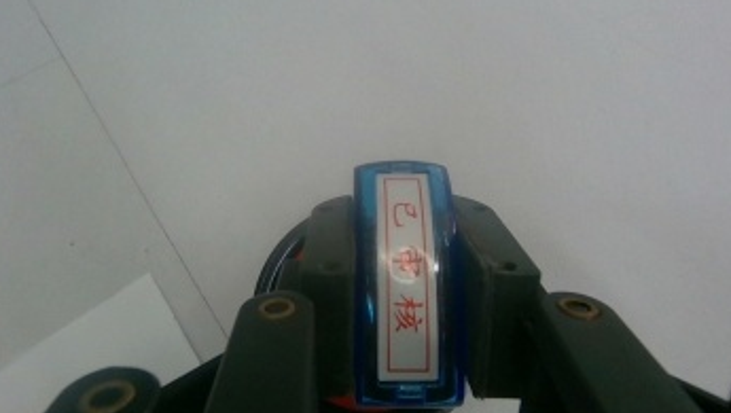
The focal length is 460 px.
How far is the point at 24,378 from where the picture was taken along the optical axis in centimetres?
13.6

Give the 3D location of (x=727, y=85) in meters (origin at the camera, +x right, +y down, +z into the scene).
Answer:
(0.144, -0.048, 0.184)

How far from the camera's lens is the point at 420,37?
189mm

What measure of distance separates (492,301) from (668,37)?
181 millimetres

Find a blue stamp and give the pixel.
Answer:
(405, 284)

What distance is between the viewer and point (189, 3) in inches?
7.60

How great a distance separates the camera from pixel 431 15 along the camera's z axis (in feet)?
0.635

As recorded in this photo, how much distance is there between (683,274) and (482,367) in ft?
0.380

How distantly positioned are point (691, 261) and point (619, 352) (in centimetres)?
12.1

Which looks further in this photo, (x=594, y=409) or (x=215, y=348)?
(x=215, y=348)

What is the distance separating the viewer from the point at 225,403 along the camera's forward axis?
0.051m

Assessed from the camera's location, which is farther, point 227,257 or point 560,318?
point 227,257

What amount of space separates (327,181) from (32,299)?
0.338 feet

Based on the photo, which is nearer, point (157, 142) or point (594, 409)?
point (594, 409)

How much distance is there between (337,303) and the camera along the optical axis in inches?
2.94

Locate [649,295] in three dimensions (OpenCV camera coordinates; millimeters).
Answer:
(93, 29, 151)

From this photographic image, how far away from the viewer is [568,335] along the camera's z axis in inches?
2.53

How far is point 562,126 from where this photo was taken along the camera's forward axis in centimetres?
17.5
